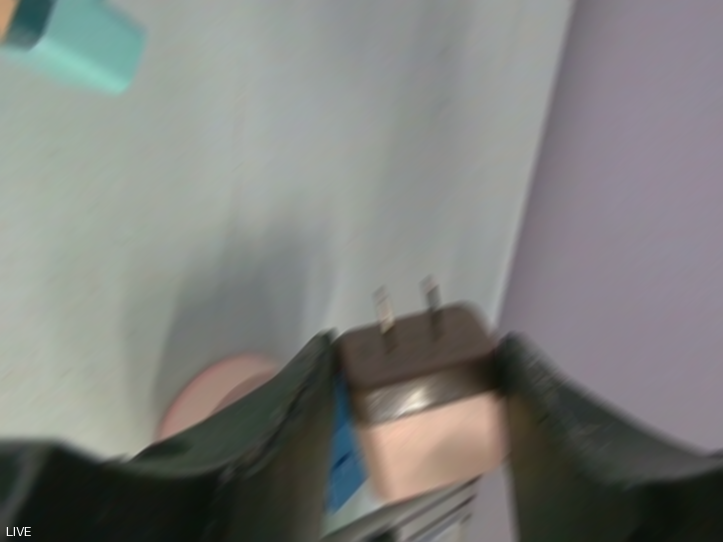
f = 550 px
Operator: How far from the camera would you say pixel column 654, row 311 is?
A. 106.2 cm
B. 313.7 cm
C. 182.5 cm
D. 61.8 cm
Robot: D
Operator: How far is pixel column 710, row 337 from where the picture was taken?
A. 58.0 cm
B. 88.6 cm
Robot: A
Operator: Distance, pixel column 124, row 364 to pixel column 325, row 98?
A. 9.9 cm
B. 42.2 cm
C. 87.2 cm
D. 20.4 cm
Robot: D
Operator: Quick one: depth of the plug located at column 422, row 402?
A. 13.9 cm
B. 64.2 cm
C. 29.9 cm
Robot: A
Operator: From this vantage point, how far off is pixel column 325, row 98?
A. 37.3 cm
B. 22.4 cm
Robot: A
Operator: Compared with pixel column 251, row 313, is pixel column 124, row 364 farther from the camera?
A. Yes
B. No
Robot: B
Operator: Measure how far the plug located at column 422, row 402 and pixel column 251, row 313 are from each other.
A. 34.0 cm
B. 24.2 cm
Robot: B
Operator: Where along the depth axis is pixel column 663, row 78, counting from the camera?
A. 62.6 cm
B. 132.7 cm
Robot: A
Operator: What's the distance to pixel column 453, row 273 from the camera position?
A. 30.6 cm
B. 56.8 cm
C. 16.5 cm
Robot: B
